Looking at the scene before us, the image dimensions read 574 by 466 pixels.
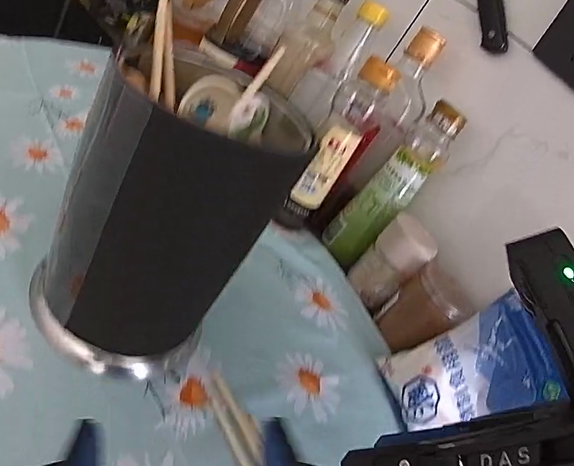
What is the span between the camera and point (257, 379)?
29.7 centimetres

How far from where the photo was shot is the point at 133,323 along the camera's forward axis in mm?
221

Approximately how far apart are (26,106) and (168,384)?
333 mm

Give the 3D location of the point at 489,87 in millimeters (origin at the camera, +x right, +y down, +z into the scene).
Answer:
(212, -155, 407)

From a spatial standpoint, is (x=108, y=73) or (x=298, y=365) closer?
(x=108, y=73)

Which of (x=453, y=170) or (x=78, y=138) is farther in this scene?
(x=453, y=170)

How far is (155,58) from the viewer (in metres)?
0.208

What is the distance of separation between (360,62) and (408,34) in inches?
2.97

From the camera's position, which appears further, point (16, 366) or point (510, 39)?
point (510, 39)

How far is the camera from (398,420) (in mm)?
350

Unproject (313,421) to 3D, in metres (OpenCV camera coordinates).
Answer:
(0.022, 0.132, 0.297)

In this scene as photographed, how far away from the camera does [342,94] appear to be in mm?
406

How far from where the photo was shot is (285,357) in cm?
32.9

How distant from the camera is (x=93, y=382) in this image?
8.85 inches

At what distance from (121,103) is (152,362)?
0.160m

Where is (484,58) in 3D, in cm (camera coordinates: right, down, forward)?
(21.2, -18.7, 40.8)

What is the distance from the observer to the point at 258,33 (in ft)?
1.728

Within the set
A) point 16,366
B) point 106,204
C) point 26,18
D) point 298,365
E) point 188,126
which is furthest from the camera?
point 26,18

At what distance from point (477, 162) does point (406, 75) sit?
10.8 centimetres

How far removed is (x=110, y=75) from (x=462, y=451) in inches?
8.19

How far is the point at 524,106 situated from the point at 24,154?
464mm

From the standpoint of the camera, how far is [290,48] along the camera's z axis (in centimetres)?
50.2

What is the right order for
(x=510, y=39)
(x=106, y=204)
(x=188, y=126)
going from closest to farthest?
(x=188, y=126), (x=106, y=204), (x=510, y=39)
